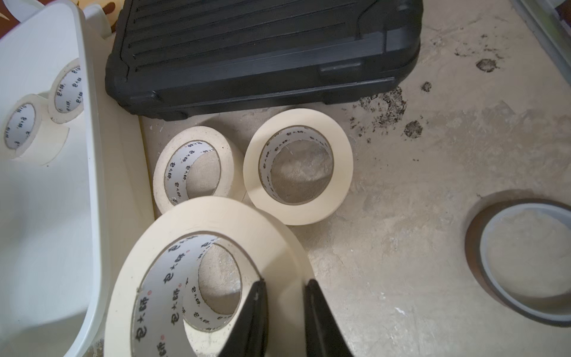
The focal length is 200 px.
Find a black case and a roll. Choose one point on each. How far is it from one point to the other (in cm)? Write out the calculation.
Black case: pixel (201, 56), depth ≈ 21.7 cm
Roll: pixel (298, 124), depth ≈ 21.7 cm
Gap across the image ≈ 12.6 cm
Depth gap = 21.7 - 21.7 = 0.0 cm
Straight-line distance = √(gap across the image² + depth gap²) = √(12.6² + 0.0²) = 12.6 cm
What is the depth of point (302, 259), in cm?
9.9
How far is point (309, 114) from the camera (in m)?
0.215
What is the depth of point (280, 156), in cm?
25.4
